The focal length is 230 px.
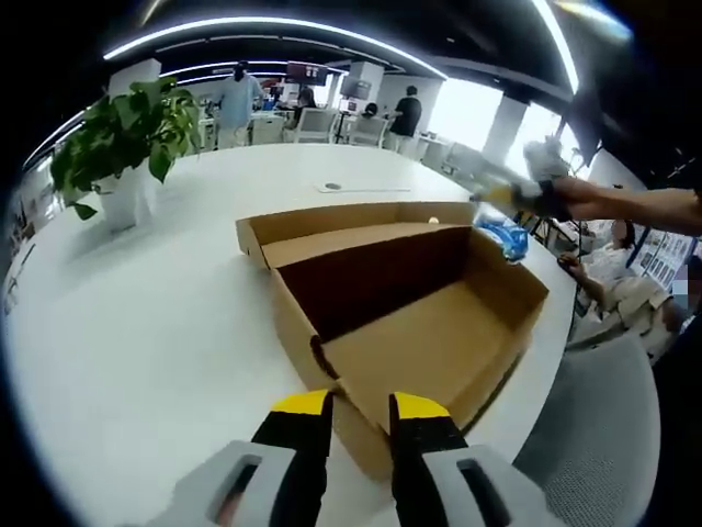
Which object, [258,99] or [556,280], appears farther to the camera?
[258,99]

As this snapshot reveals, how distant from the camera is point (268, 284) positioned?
0.262 meters

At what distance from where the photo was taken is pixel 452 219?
1.206 feet

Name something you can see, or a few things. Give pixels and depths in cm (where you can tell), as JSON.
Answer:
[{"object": "plant", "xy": [121, 137]}, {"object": "open box", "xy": [422, 329], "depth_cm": 24.5}, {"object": "white table", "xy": [143, 329]}]

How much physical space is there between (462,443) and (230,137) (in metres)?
2.897

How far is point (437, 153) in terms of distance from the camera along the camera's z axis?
3639mm

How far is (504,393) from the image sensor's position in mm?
214

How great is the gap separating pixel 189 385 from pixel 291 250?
15.9 centimetres

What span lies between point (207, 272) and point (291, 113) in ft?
9.553

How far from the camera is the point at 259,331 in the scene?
0.215m

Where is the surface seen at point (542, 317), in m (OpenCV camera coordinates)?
(0.347, 0.062, 0.340)

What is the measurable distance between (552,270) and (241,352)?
30.62 inches

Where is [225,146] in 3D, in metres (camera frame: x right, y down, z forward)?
(-1.539, -1.569, 1.932)

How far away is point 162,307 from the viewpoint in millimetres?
196

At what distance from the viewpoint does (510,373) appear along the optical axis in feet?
0.777

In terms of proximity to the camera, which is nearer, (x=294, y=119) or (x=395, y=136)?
(x=294, y=119)

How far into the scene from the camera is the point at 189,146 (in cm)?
32.1

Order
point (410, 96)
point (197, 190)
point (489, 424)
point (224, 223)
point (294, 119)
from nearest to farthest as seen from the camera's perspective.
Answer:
point (489, 424)
point (224, 223)
point (197, 190)
point (294, 119)
point (410, 96)
